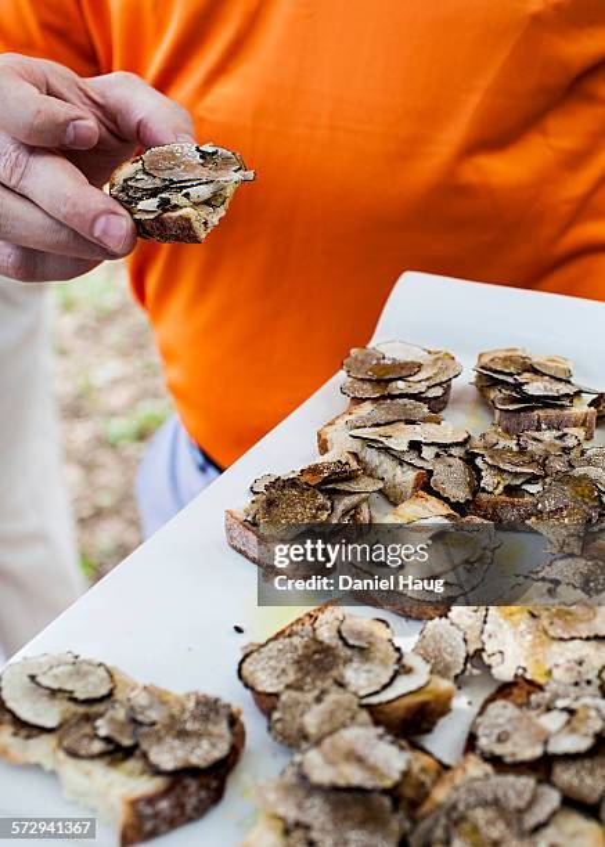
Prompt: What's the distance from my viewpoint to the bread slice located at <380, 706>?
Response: About 0.625 m.

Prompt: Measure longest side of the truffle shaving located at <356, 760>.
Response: About 0.038 m.

